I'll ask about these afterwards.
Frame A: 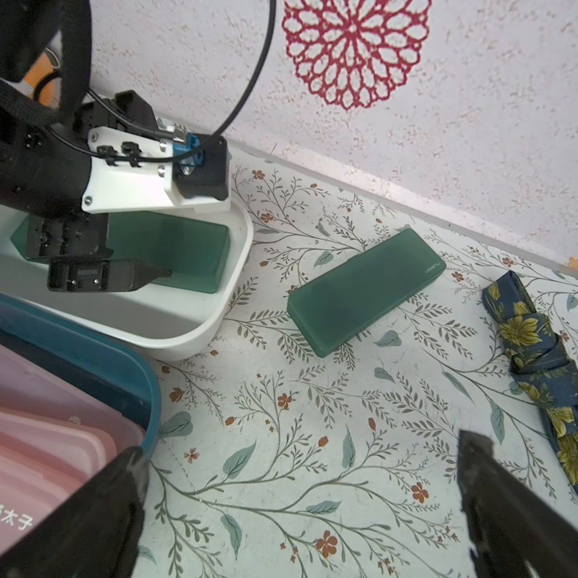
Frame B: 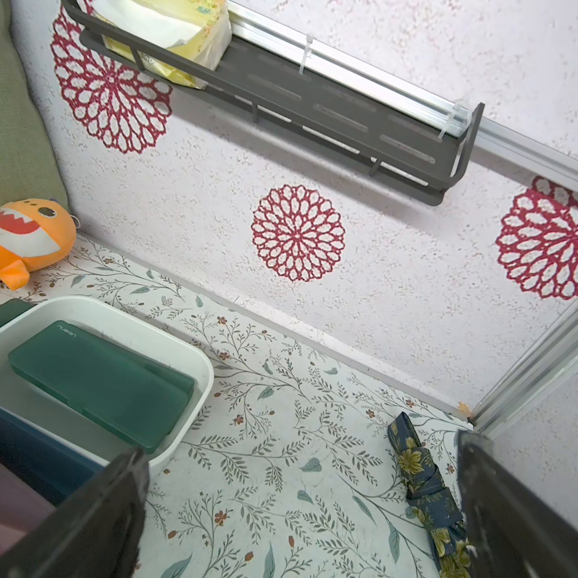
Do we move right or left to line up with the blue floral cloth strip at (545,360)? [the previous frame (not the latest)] right
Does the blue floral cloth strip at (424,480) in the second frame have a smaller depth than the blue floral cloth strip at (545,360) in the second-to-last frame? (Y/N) N
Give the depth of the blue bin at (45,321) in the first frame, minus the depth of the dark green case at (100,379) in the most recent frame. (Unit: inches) -5.8
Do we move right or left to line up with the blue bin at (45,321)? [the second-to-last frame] left
